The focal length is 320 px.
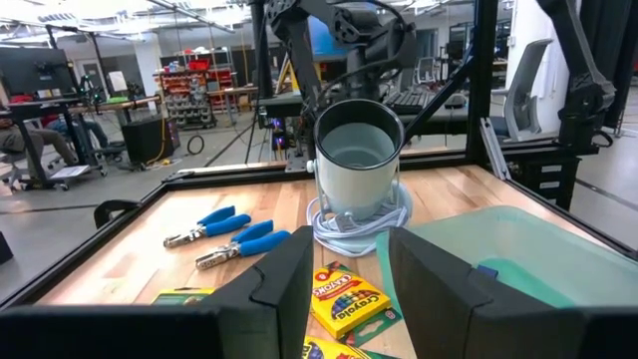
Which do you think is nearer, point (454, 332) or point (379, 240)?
point (454, 332)

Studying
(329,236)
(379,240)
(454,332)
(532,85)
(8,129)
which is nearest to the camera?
(454,332)

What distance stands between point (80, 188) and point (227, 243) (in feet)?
10.991

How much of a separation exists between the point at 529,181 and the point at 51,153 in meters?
4.571

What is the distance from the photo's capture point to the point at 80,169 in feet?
11.055

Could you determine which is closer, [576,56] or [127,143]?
[576,56]

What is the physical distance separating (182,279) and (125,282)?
7.7 cm

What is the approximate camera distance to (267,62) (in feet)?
3.378

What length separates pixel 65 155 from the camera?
137.95 inches

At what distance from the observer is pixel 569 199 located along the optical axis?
752 mm

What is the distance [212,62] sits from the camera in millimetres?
4358

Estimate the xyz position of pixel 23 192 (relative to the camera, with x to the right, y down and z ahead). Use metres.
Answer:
(-2.864, 0.100, 3.066)

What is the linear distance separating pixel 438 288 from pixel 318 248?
38.7cm

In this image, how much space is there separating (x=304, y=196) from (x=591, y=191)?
2526 millimetres

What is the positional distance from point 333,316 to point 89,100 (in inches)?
168.70

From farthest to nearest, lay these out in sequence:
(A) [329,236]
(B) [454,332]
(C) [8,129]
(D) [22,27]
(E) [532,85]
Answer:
(D) [22,27] → (C) [8,129] → (E) [532,85] → (A) [329,236] → (B) [454,332]

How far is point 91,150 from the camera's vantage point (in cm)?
358.9

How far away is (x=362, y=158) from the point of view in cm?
41.9

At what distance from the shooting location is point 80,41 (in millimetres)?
4142

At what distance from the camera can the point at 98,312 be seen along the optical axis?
3.6 centimetres

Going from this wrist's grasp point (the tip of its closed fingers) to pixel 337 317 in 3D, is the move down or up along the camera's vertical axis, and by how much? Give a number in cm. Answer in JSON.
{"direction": "down", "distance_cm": 11.3}

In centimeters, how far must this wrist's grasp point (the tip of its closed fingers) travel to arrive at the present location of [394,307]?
25.5

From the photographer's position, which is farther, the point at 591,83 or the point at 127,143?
the point at 127,143

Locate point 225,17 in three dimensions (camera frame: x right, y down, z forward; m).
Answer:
(-1.279, -2.199, 4.272)

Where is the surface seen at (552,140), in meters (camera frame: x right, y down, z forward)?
(0.550, -0.101, 0.762)

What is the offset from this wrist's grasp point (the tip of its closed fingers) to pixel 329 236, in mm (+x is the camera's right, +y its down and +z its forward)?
(0, 55, 334)

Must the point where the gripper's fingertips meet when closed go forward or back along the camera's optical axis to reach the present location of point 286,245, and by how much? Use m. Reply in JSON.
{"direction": "back", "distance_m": 0.021}
